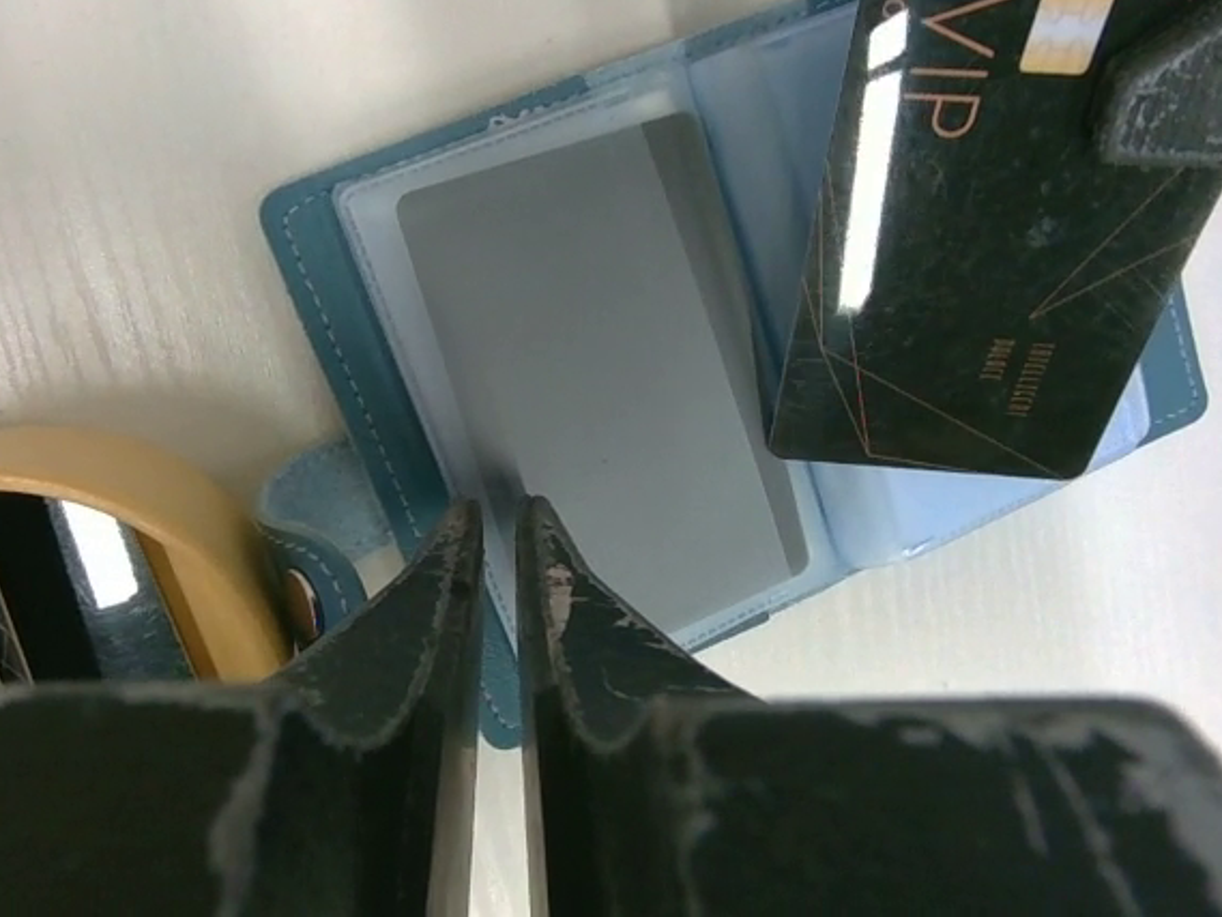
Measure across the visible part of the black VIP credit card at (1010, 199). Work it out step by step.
Real span ≈ 5.3 cm
Edges: (828, 162), (1194, 238)
Span in pixels = √((1194 − 828)² + (238 − 162)²) = 374 px
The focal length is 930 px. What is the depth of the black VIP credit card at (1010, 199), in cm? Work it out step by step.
Distance from the camera = focal length × real span / span in pixels = 930 × 5.3 / 374 = 13.2 cm
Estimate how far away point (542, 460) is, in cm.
15.2
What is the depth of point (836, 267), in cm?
13.8
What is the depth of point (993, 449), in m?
0.153
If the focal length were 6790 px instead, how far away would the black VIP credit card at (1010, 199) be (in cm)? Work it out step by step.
Distance from the camera = focal length × real span / span in pixels = 6790 × 5.3 / 374 = 96.2 cm
